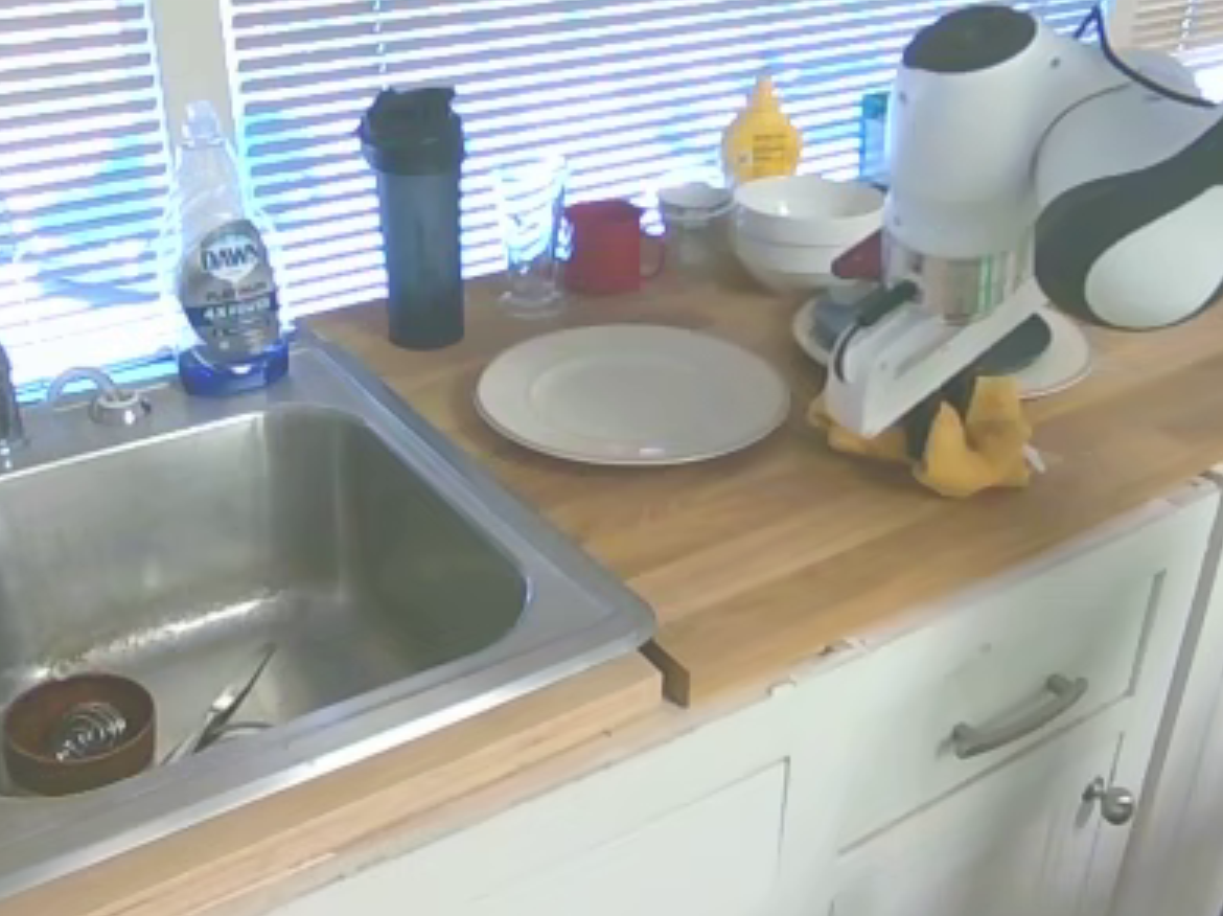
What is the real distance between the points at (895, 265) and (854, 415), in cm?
10.0
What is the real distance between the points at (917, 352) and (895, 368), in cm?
2.0
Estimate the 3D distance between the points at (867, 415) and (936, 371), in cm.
6.5
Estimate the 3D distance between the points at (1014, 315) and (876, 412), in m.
0.13
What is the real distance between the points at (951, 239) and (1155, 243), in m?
0.14
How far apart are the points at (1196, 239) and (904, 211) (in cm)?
17.5
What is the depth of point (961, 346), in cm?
83.1
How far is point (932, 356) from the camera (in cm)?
81.6
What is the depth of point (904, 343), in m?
0.79
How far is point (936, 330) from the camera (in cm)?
80.2
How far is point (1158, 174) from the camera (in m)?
0.61
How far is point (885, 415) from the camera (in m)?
0.82
